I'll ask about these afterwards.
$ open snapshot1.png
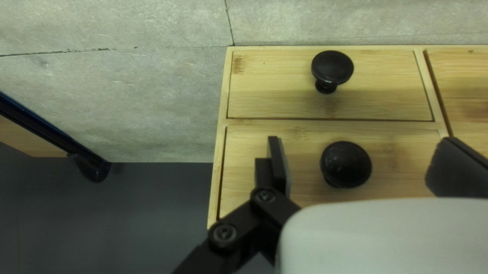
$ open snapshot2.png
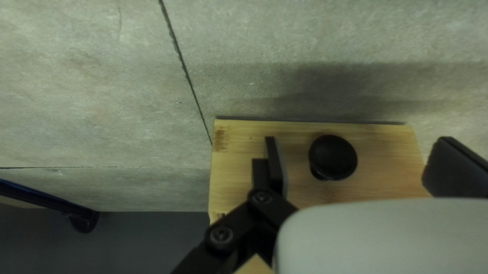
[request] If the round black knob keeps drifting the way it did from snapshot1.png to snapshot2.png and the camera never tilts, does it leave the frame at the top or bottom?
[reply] bottom
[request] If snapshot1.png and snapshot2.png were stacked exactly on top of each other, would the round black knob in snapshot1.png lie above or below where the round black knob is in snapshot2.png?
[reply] above
